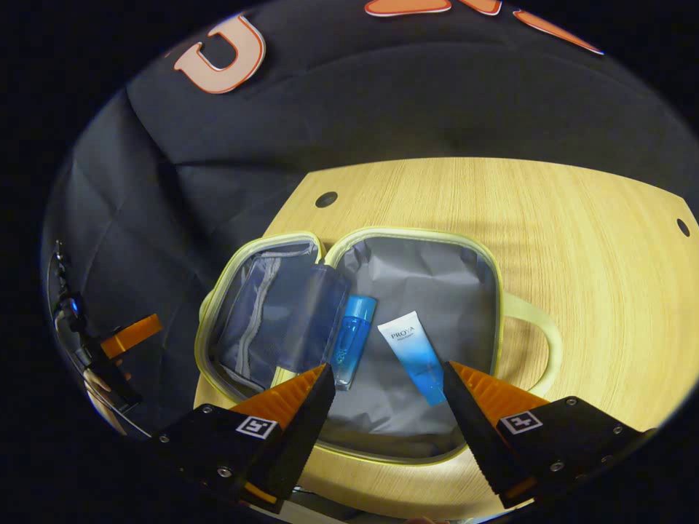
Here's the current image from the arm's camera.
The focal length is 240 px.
Locate a black cloth wall with one point. Write "NOT_FOUND" for anything that's not in the picture. Answer: [387, 102]
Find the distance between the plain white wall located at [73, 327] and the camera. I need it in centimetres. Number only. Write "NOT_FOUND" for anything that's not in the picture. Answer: NOT_FOUND
How far apart are the point at [330, 255] and the point at [534, 241] in real space, point to point in centimetres? Number only. Answer: 30.7
